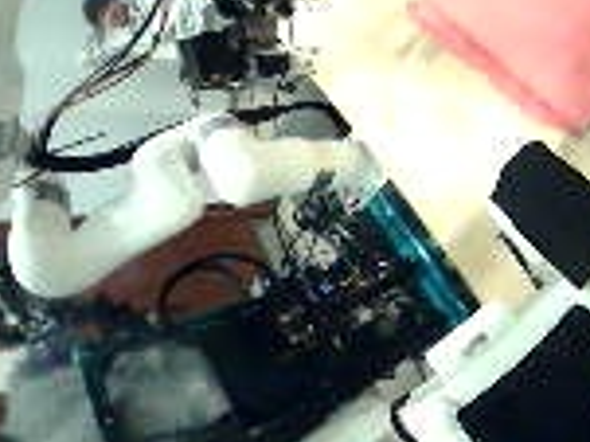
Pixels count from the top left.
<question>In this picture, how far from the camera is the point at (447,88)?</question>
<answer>Around 37.0 centimetres.</answer>
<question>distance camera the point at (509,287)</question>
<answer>Around 35.5 centimetres.</answer>
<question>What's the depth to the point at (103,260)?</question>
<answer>Around 37.4 centimetres.</answer>
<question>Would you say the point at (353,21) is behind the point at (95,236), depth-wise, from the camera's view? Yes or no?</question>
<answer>Yes.</answer>
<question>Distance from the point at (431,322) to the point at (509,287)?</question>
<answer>Around 19.8 centimetres.</answer>
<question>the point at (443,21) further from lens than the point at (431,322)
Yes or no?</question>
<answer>No.</answer>
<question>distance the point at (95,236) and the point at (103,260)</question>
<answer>Around 3.3 centimetres.</answer>
